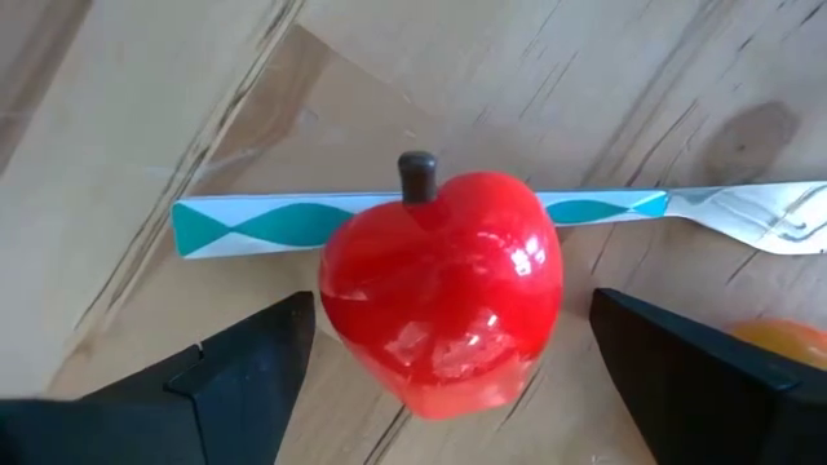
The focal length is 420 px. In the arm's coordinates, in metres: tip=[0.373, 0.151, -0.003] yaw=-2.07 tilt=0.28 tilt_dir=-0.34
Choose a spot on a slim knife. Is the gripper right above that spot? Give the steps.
Slim knife: pixel (257, 226)
Going straight down, the gripper lands at: (462, 303)
Offset right in the picture ≈ -0.049 m
Offset up in the picture ≈ 0.020 m
Picture right, in the arm's axes = (cos(yaw), sin(yaw)) = (cos(-2.07), sin(-2.07)) = (-0.479, -0.878)
Picture up, in the arm's axes = (-sin(yaw), cos(yaw)) = (0.878, -0.479)
Move = offset right × picture right + offset up × picture up = -0.049 × (-0.479, -0.878) + 0.020 × (0.878, -0.479) = (0.041, 0.033) m
Target = tip + move = (0.373, 0.151) + (0.041, 0.033) = (0.414, 0.184) m
Length of the move = √(0.041² + 0.033²) = 0.053 m
Lined up (within 0.02 m)? 0.053 ≥ 0.02, so no
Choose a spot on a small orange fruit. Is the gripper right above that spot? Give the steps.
Small orange fruit: pixel (775, 339)
Going straight down, the gripper lands at: (462, 303)
Offset right in the picture ≈ 0.071 m
Offset up in the picture ≈ -0.005 m
Picture right, in the arm's axes = (cos(yaw), sin(yaw)) = (cos(-2.07), sin(-2.07)) = (-0.479, -0.878)
Picture up, in the arm's axes = (-sin(yaw), cos(yaw)) = (0.878, -0.479)
Move = offset right × picture right + offset up × picture up = 0.071 × (-0.479, -0.878) + (-0.005) × (0.878, -0.479) = (-0.038, -0.060) m
Target = tip + move = (0.373, 0.151) + (-0.038, -0.060) = (0.335, 0.091) m
Length of the move = √((-0.038)² + (-0.060)²) = 0.071 m
Lined up (within 0.02 m)? 0.071 ≥ 0.02, so no
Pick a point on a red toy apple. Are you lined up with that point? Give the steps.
Red toy apple: pixel (438, 291)
Going straight down, the gripper lands at: (462, 303)
Offset right in the picture ≈ -0.006 m
Offset up in the picture ≈ 0.009 m
Picture right, in the arm's axes = (cos(yaw), sin(yaw)) = (cos(-2.07), sin(-2.07)) = (-0.479, -0.878)
Picture up, in the arm's axes = (-sin(yaw), cos(yaw)) = (0.878, -0.479)
Move = offset right × picture right + offset up × picture up = -0.006 × (-0.479, -0.878) + 0.009 × (0.878, -0.479) = (0.011, 0.001) m
Target = tip + move = (0.373, 0.151) + (0.011, 0.001) = (0.384, 0.152) m
Length of the move = √(0.011² + 0.001²) = 0.011 m
Lined up (within 0.02 m)? 0.011 < 0.02, so yes
